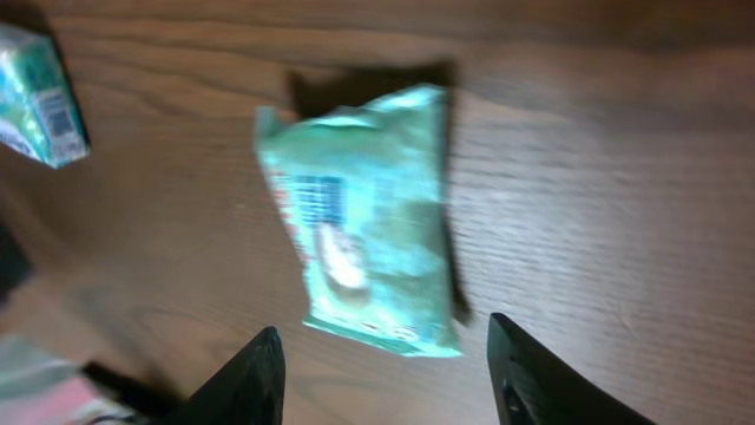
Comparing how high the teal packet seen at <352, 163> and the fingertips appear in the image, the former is higher.
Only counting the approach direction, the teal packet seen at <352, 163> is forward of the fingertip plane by 0.06 m.
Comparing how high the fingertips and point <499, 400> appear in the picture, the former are higher.
